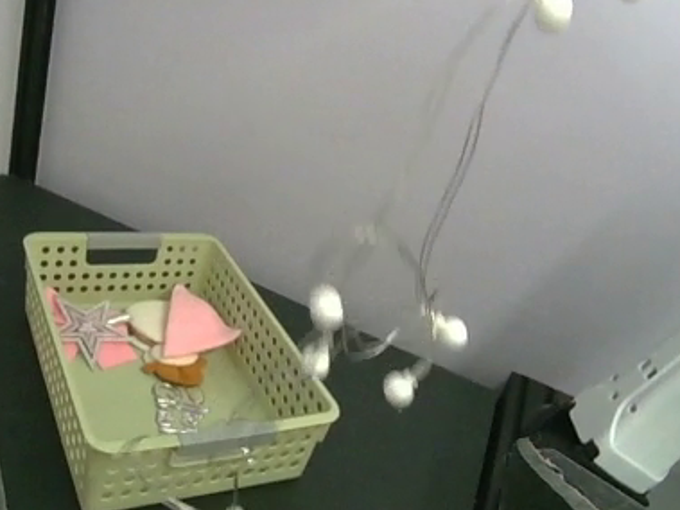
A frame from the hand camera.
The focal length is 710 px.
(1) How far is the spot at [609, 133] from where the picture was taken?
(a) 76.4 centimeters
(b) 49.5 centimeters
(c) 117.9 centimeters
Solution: (a) 76.4 centimeters
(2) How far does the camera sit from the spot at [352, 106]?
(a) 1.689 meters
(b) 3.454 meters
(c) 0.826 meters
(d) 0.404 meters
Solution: (c) 0.826 meters
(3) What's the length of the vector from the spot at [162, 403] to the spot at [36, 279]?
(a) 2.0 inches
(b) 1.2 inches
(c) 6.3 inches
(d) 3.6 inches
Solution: (c) 6.3 inches
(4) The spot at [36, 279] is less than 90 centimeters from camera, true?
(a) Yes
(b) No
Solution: (a) Yes
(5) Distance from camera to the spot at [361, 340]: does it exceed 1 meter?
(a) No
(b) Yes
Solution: (a) No
